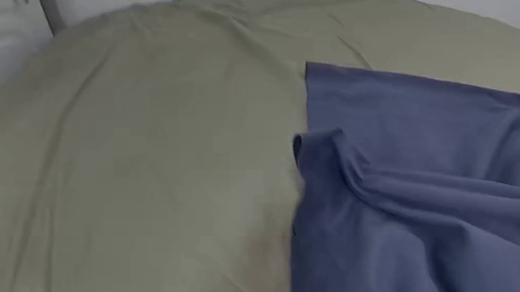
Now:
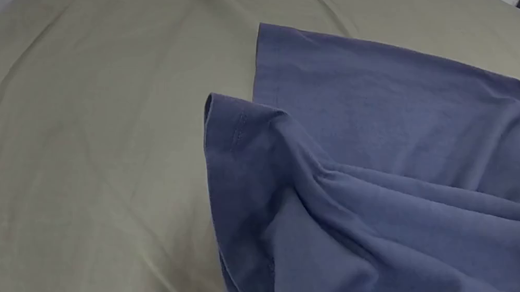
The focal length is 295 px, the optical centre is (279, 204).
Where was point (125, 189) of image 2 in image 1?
[197, 208]
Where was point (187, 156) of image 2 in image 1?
[252, 181]
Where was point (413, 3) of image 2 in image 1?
[430, 41]
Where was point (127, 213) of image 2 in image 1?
[201, 229]
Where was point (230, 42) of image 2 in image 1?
[275, 84]
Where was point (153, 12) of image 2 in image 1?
[199, 56]
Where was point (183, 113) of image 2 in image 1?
[243, 145]
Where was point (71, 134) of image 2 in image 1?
[138, 161]
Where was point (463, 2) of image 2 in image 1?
[475, 35]
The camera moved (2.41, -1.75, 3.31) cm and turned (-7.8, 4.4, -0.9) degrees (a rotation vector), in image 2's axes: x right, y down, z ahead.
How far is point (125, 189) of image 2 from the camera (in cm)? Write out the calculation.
In image 1: (197, 208)
Lens distortion: too large to triangulate
Estimated depth ≈ 18.4 cm
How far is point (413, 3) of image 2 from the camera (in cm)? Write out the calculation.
In image 1: (430, 41)
Lens distortion: too large to triangulate
Estimated depth ≈ 39.4 cm
